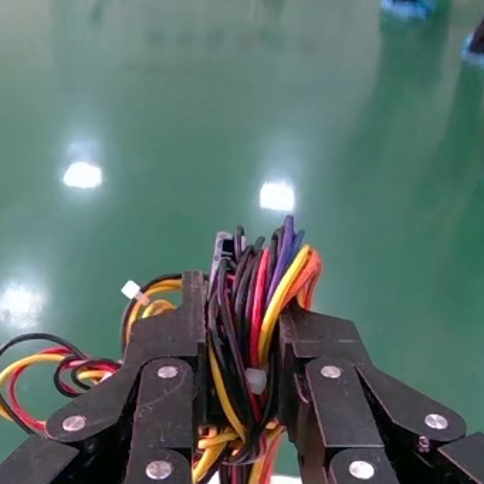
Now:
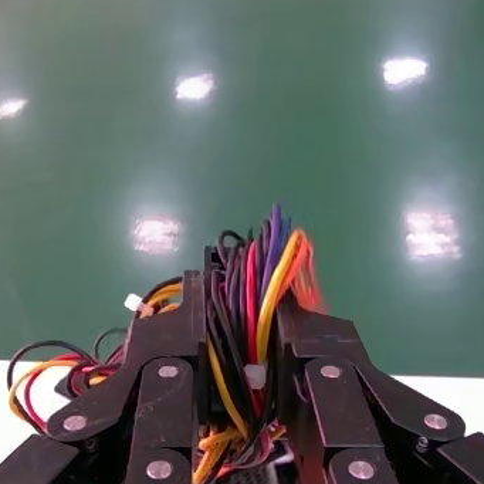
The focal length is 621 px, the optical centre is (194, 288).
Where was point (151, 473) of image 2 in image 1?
on the gripper
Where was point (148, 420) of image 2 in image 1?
on the gripper
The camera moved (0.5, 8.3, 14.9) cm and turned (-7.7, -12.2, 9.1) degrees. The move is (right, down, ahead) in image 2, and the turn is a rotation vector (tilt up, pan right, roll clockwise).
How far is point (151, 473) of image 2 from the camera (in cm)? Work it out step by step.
Same point in image 1: it moves with the camera, so can't triangulate
Depth by eye ≈ 8.8 cm
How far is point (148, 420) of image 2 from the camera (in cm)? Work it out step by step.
Same point in image 1: it moves with the camera, so can't triangulate
Depth by eye ≈ 10.0 cm
